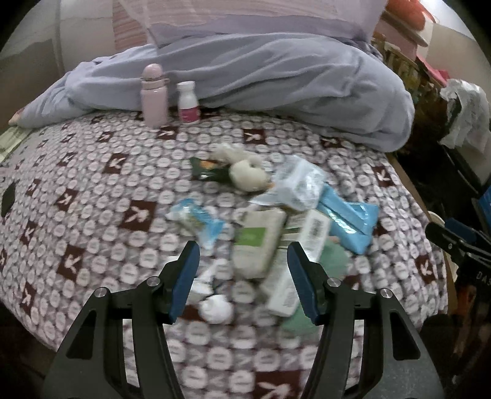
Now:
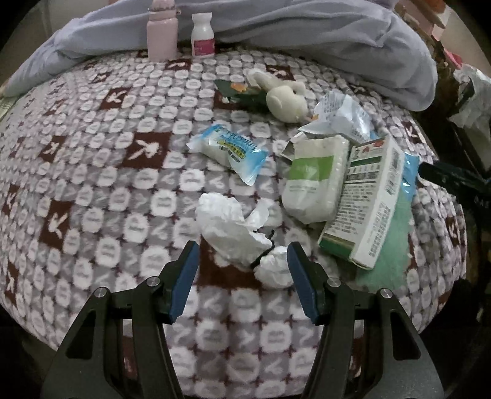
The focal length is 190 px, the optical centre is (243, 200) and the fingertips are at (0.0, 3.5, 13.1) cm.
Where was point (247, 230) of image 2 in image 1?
[200, 282]
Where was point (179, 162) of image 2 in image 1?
[161, 227]
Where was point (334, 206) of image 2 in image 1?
[263, 268]
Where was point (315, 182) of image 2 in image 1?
[253, 248]
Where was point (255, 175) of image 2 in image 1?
[213, 241]
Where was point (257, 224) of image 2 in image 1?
[208, 278]
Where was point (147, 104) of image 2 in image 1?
[140, 174]
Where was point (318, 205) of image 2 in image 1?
[253, 266]
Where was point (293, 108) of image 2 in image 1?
[250, 181]
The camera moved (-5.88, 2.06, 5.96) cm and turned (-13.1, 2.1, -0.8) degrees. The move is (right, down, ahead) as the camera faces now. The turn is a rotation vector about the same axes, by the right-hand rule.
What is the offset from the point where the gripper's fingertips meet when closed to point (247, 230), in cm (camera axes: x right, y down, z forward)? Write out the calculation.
In image 1: (200, 282)
Lens distortion: too large to triangulate
Depth by eye ~ 13.0 cm
Right of the camera = (x - centre x) * depth / focal length = (247 - 243) * 13.0 / 190 = 0.3 cm
Down from the camera = (y - centre y) * depth / focal length = (230 - 200) * 13.0 / 190 = 2.1 cm
From the fingertips = (right, down, depth) - fingertips = (0.3, 2.1, 13.0) - (0.0, 3.5, 13.1) = (0.3, -1.4, -0.1) cm
Between the fingers? maybe
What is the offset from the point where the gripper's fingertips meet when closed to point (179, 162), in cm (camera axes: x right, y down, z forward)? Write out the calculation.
In image 1: (161, 227)
Lens distortion: too large to triangulate
Depth by eye ~ 19.1 cm
Right of the camera ~ -6.7 cm
Down from the camera ~ -4.0 cm
From the fingertips = (right, down, depth) - fingertips = (-6.7, -4.0, 19.1) - (0.0, 3.5, 13.1) = (-6.7, -7.5, 6.0) cm
Between the fingers? no
